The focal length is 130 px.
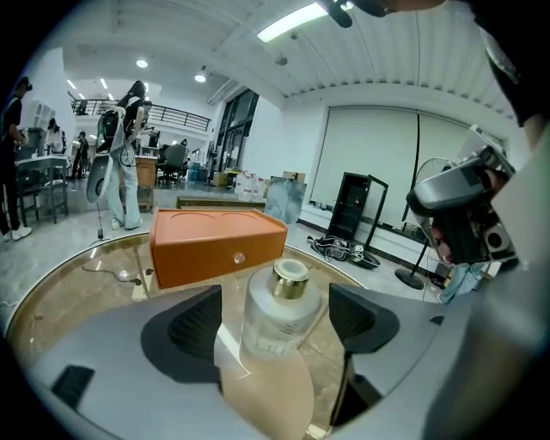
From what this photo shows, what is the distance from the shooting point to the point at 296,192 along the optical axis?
7.411 ft

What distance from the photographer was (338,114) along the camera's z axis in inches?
81.36

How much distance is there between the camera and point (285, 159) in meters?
2.794

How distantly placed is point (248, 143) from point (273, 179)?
7.365 ft

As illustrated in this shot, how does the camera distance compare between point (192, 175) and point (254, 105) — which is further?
point (192, 175)

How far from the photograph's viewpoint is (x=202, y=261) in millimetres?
159

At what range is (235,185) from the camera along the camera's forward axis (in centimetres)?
373.7

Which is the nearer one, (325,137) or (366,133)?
(366,133)

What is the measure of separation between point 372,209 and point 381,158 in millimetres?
976

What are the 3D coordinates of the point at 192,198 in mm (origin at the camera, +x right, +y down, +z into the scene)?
(-1419, -372, 1918)

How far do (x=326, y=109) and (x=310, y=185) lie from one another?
1691mm

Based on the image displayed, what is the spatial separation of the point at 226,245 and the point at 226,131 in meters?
6.750

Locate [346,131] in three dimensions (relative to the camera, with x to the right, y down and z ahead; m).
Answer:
(1.319, -1.710, 2.023)

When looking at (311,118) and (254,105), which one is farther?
(254,105)

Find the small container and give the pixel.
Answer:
[277,314]

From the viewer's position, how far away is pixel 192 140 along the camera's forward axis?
228.51 inches

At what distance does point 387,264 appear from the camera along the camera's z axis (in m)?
1.469

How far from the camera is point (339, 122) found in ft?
6.845
